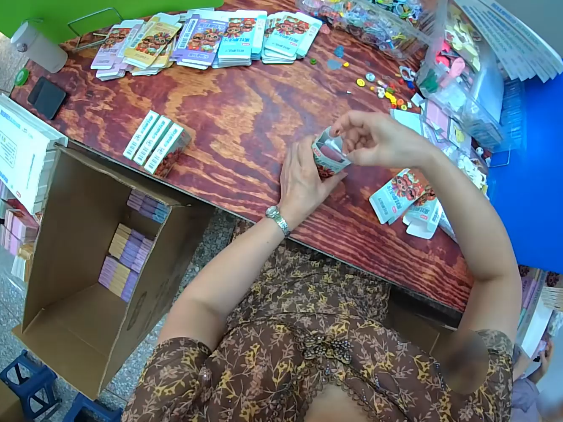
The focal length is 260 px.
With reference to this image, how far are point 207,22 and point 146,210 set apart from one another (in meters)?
0.762

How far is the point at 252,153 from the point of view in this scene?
0.471 metres

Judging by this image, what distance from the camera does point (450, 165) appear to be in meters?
0.269

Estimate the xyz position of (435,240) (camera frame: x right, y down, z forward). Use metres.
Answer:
(0.356, 0.064, 0.519)

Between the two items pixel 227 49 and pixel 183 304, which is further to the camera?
pixel 227 49

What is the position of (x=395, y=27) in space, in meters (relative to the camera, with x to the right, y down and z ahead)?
(0.288, -0.450, 0.476)

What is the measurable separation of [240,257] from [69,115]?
52.4cm

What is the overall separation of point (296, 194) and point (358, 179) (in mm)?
164

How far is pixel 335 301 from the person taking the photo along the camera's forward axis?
41.0cm

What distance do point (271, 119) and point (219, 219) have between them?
0.690 metres

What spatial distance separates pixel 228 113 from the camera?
0.466 meters

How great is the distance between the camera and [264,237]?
38.4cm

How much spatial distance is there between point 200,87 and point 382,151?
0.368m

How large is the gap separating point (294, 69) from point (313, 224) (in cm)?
32.2

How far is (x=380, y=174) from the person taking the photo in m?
0.503

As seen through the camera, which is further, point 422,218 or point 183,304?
point 422,218

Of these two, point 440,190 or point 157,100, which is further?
point 157,100

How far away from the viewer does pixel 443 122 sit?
52.7 cm

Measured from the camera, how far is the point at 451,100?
49.9 cm

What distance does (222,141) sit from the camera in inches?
18.33

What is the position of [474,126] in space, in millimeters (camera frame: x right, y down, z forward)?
(498, -218, 502)
